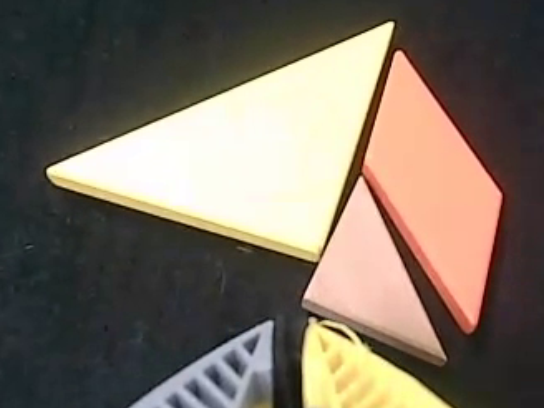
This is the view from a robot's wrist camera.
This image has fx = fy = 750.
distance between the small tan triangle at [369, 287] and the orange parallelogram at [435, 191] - 1.2 inches.
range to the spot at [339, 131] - 7.5 inches.
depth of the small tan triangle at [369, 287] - 6.7 inches.
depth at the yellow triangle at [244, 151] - 7.4 inches.
